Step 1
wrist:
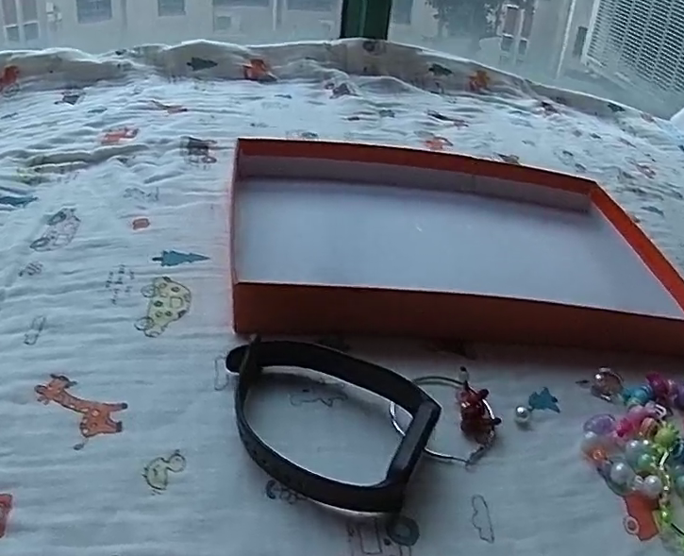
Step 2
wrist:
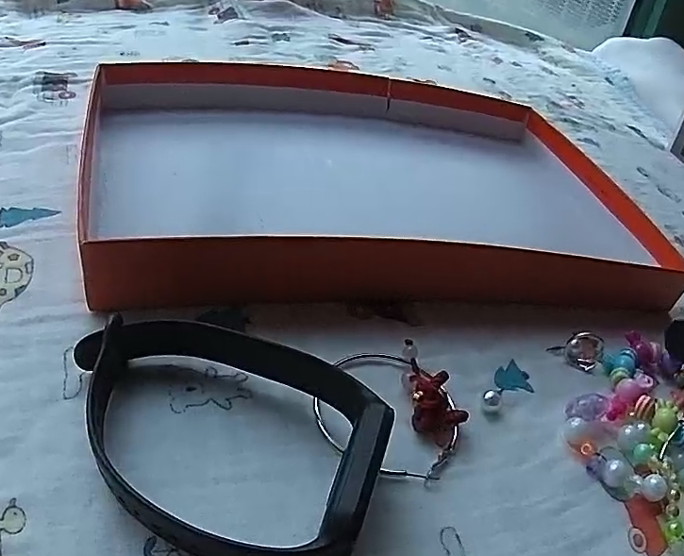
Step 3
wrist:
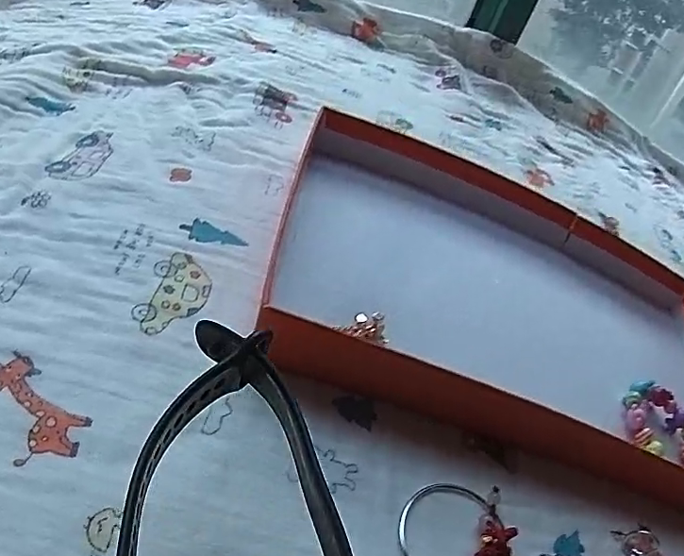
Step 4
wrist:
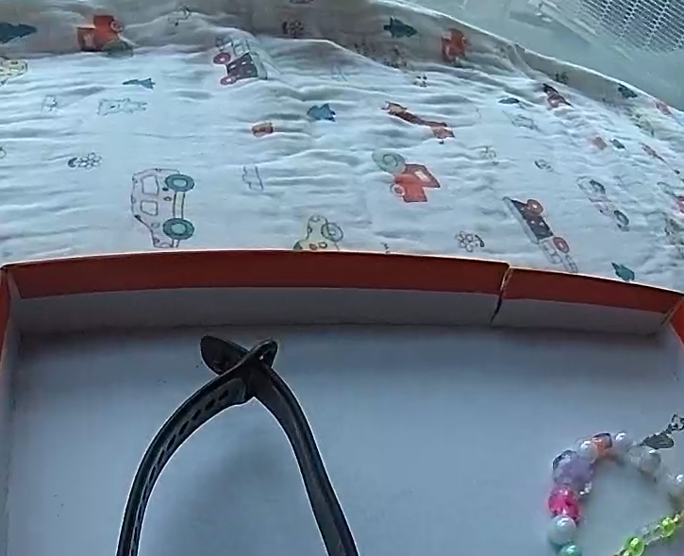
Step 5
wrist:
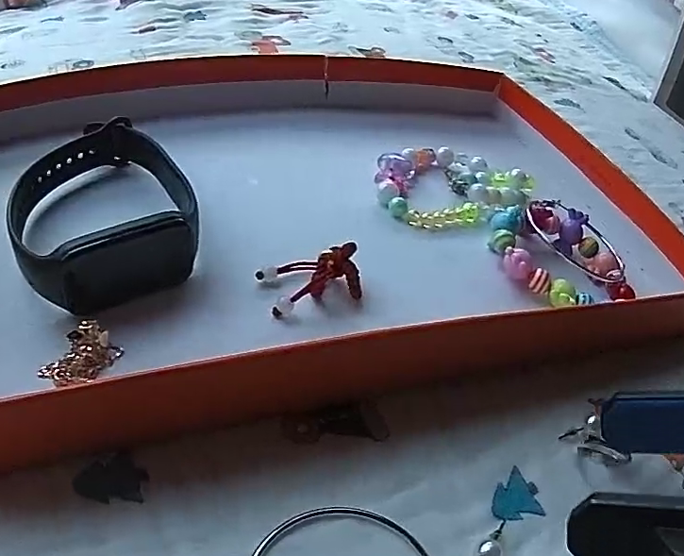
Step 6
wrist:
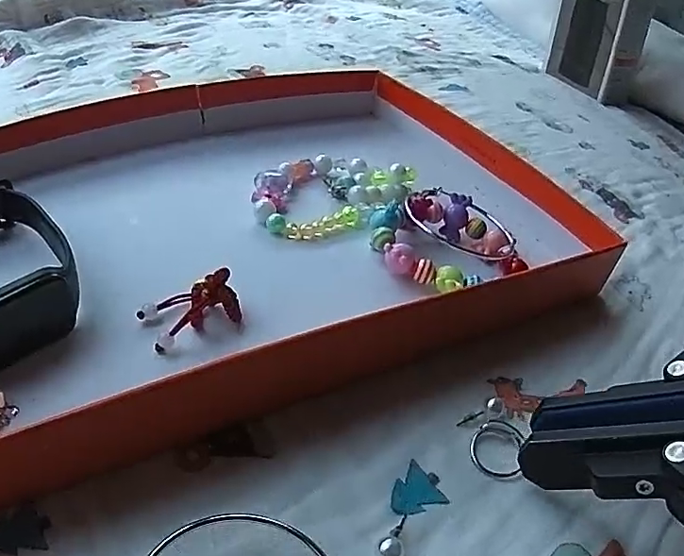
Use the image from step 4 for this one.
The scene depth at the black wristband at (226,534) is 0.14 metres.
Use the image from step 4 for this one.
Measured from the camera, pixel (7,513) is 0.13 metres away.
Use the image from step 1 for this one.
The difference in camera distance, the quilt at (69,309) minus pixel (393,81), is -0.36 metres.
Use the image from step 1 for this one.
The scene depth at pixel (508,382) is 0.29 metres.
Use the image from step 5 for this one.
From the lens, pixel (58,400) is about 0.11 metres away.
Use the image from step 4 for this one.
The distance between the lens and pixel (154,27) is 0.36 metres.
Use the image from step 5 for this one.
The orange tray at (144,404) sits 0.13 metres from the camera.
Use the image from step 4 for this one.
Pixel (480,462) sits 0.19 metres from the camera.
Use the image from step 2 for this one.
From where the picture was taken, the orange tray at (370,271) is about 0.22 metres away.
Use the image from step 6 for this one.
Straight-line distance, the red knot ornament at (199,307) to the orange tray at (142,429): 0.06 metres.
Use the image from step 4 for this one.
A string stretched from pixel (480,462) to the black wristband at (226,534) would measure 0.09 metres.
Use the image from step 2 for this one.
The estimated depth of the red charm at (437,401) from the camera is 0.18 metres.
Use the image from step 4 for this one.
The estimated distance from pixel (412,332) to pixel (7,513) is 0.16 metres.
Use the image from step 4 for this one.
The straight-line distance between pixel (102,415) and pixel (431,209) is 0.19 metres.
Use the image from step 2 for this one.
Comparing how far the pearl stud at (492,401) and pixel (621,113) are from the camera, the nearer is the pearl stud at (492,401).
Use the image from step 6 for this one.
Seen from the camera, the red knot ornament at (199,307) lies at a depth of 0.19 metres.
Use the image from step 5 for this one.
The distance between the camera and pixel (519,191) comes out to 0.27 metres.
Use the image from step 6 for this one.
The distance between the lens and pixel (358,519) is 0.15 metres.
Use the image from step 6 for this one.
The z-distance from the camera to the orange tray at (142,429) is 0.14 metres.
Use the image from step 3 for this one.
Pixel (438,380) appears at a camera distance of 0.22 metres.
